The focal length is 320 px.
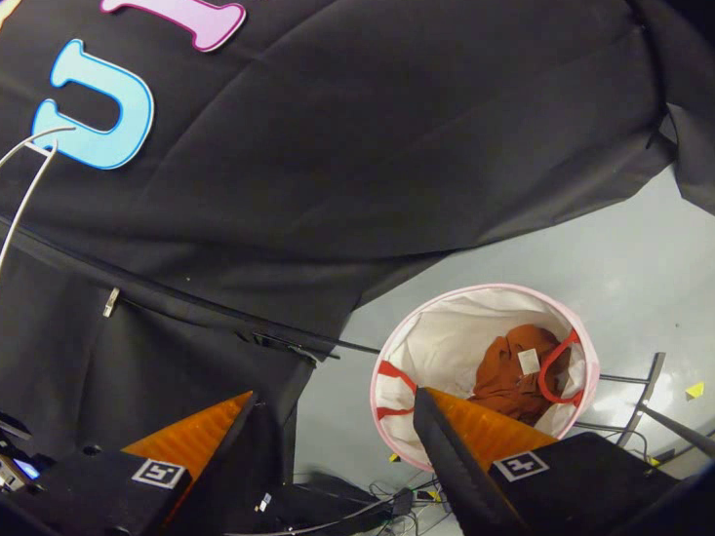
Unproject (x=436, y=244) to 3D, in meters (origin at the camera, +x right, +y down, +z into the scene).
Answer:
(0.233, -0.078, 0.895)

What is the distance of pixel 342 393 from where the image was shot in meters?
1.18

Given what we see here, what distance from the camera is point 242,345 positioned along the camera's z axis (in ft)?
3.51

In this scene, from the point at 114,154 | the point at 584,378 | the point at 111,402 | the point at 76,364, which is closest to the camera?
the point at 584,378

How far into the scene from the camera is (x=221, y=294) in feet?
3.04

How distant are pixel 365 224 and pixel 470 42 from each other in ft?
1.78

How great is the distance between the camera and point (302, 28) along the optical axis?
336mm

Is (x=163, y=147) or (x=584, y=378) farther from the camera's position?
(x=163, y=147)

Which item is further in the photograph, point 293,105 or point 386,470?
point 386,470

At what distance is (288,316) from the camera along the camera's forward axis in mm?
1122

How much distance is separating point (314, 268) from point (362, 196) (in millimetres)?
417

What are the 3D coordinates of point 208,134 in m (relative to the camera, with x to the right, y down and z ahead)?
(-0.276, -0.286, 0.488)

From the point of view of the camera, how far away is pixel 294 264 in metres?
0.98

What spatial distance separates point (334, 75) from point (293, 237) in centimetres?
47.5

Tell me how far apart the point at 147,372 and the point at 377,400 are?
81.5 cm

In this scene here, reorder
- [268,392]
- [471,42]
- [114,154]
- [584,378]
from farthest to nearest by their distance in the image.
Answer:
1. [268,392]
2. [114,154]
3. [471,42]
4. [584,378]

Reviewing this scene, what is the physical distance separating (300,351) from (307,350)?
0.03 m

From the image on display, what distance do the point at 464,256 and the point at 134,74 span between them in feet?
3.63

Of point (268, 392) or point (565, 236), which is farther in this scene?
point (268, 392)

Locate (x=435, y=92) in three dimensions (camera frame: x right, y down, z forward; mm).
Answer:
(147, -354, 465)

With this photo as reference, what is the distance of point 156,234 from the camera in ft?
2.30

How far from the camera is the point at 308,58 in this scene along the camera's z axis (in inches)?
15.34

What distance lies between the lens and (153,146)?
48.1 cm
